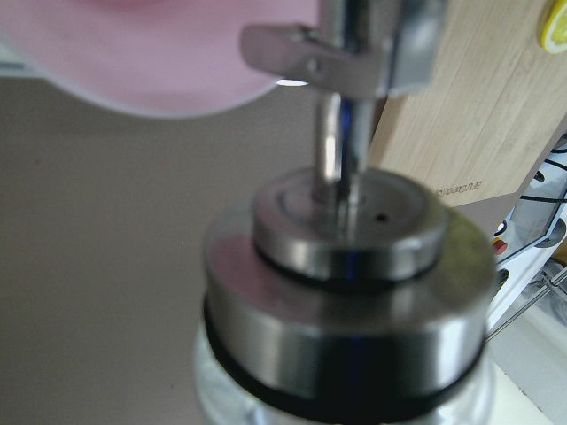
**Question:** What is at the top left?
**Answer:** It is a pink, rounded dish, partly out of view.

**Question:** Which lies at the greater depth: the point at (126, 104) or the point at (56, 187)?
**Answer:** The point at (56, 187).

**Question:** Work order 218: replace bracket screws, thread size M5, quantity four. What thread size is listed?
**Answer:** M5

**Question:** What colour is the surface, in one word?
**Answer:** Grey

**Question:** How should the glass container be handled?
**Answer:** Gently, keeping it upright

**Question:** From where this photo was taken, how far away is the point at (304, 371)?
**Answer:** 112 mm.

**Question:** So how far is the point at (304, 371) from the thin metal pour spout at (340, 150)?
**Answer:** 64 mm.

**Question:** Can you tell how far the thin metal pour spout at (340, 150) is from the camera?
**Answer:** 122 mm.

